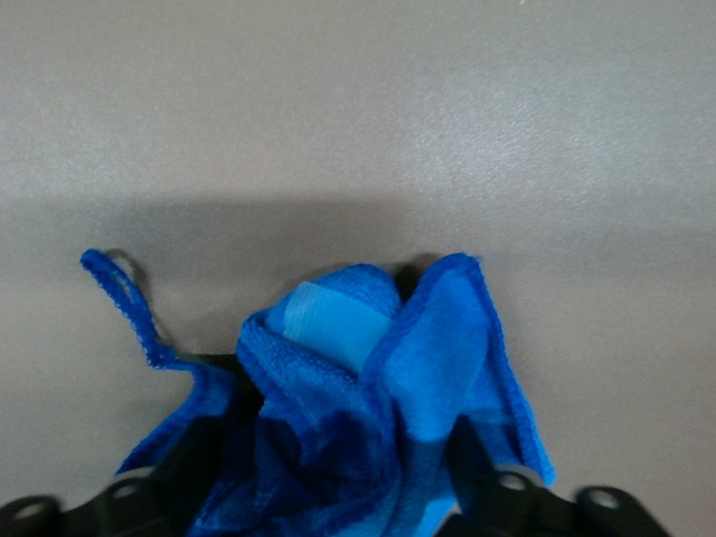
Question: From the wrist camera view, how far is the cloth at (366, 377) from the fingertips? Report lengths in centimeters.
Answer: Distance from the fingertips to the cloth: 6.0 cm.

